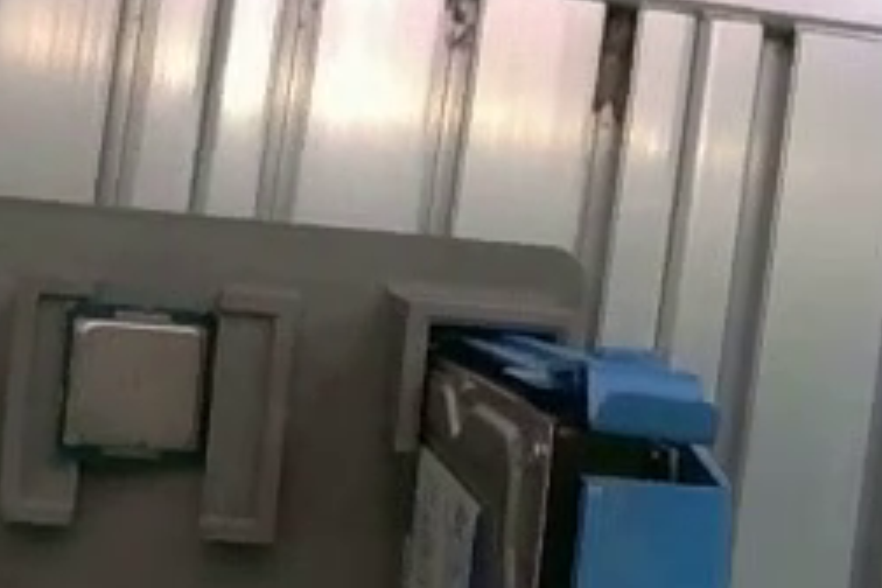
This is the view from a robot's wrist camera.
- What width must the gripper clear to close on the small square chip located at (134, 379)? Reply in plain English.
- The breadth of the small square chip located at (134, 379) is about 31 mm.
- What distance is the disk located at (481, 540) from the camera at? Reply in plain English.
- The distance from the camera to the disk located at (481, 540) is 226 mm.
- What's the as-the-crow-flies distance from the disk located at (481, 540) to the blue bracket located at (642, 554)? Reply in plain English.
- Measured in 3D, the distance from the disk located at (481, 540) to the blue bracket located at (642, 554) is 44 mm.
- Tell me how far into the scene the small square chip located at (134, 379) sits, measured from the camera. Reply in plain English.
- The estimated depth of the small square chip located at (134, 379) from the camera is 326 mm.
